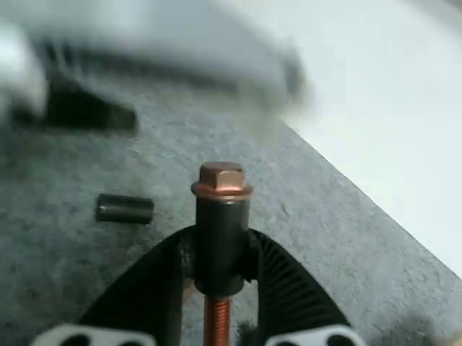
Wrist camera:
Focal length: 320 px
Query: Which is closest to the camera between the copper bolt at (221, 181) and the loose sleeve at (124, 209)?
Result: The copper bolt is closest.
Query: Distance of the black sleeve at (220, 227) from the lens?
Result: Depth: 4.3 in.
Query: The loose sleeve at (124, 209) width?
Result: Around 0.7 in across.
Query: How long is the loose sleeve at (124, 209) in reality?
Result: Around 1.3 in long.
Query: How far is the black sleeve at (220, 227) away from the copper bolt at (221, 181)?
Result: Just about 0.6 in.
